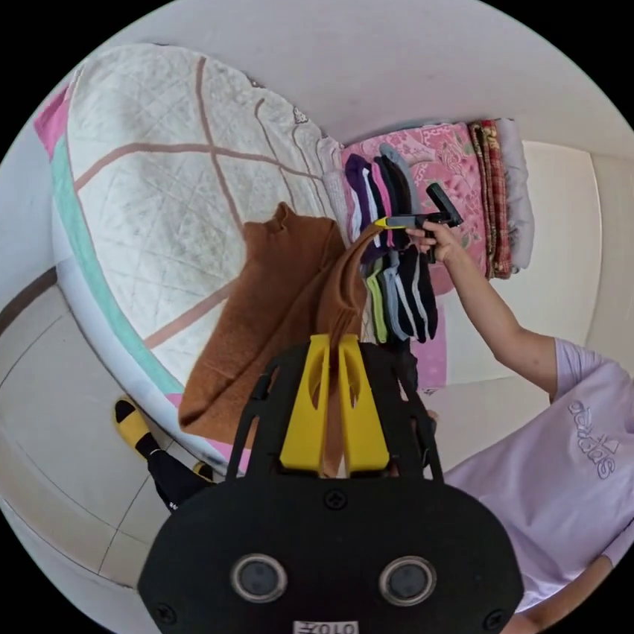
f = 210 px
From where the camera stands, is pixel (436, 375) or pixel (354, 215) closer?
pixel (354, 215)

From where the camera stands, is pixel (452, 352) or pixel (251, 213) closer?
pixel (251, 213)

From where the camera stands, is pixel (210, 259) or pixel (503, 416) closer?
pixel (210, 259)

I'm checking: pixel (375, 439) further than 5 inches from the camera? Yes or no?
no

How far does pixel (375, 439) sit from pixel (452, 352)? Use inches. Round it.
104 inches

